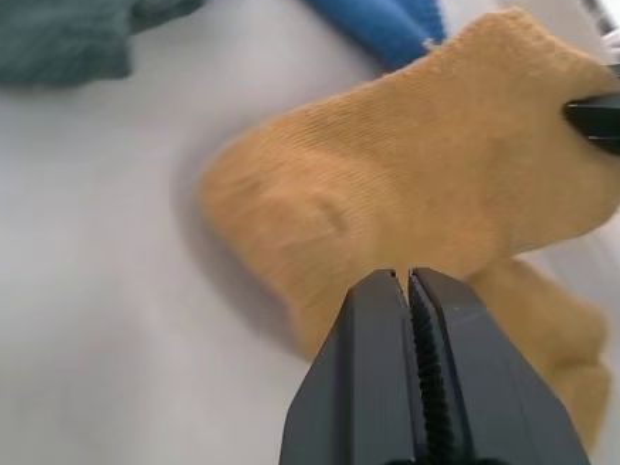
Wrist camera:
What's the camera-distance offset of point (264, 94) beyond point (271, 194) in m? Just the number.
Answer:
0.05
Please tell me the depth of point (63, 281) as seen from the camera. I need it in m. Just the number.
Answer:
0.12
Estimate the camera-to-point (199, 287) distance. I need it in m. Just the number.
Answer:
0.14
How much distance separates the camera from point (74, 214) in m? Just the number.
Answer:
0.13
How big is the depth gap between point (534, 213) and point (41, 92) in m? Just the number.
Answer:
0.06
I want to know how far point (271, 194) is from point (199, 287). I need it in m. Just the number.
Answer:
0.03
